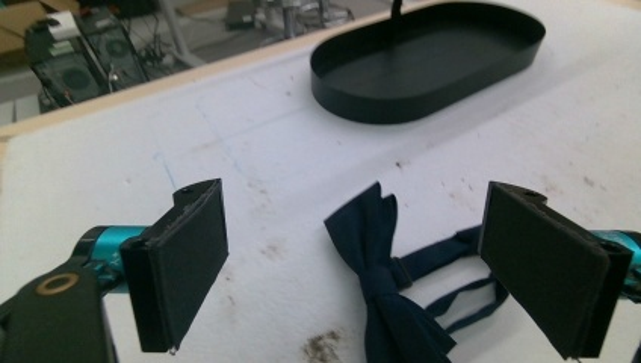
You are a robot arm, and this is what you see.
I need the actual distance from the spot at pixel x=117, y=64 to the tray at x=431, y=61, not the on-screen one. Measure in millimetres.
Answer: 1472
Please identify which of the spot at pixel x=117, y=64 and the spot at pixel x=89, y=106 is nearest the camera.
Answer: spot at pixel x=89, y=106
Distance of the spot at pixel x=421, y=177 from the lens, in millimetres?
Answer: 267
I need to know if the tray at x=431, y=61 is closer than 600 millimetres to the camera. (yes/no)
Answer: yes
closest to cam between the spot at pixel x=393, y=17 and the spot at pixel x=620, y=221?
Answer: spot at pixel x=620, y=221
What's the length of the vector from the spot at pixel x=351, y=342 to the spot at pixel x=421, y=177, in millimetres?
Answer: 141
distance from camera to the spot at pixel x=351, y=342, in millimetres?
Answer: 183
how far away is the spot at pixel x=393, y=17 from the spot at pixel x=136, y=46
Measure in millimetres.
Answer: 1919
